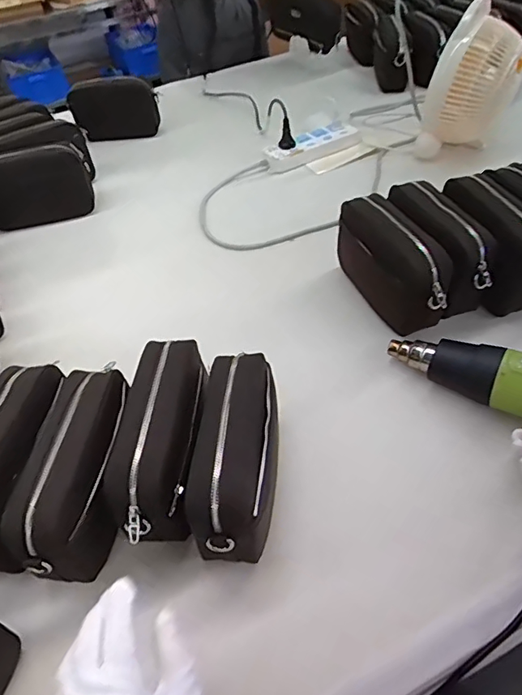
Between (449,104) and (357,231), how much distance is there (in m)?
0.408

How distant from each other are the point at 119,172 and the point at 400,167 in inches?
21.94

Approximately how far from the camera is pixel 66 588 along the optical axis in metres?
0.482

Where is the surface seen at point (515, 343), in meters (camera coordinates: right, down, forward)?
(0.348, -0.005, 0.690)

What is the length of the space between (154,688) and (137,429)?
0.203 m

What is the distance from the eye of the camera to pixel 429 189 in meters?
0.683

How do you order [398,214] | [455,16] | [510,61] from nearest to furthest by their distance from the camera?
1. [398,214]
2. [510,61]
3. [455,16]

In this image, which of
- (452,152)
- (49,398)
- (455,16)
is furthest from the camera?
(455,16)

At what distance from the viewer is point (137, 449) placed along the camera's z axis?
0.456 metres

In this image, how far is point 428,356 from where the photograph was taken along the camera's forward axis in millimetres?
610

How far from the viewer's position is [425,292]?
1.990 ft

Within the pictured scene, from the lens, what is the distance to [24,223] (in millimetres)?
899

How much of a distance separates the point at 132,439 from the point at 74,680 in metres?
0.186

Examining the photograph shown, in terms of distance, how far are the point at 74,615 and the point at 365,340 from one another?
0.468 m

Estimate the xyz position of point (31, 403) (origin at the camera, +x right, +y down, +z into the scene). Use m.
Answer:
(-0.232, 0.057, 0.511)

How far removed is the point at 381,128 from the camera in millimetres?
1068

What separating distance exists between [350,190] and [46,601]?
84.9 cm

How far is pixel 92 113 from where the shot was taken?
1.074 m

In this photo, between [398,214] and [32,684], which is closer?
[32,684]

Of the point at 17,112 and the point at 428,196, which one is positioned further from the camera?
the point at 17,112

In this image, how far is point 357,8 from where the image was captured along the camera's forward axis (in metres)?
1.242

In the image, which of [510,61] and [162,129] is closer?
[510,61]

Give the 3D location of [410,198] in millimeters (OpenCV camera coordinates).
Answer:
(197, -197, 667)
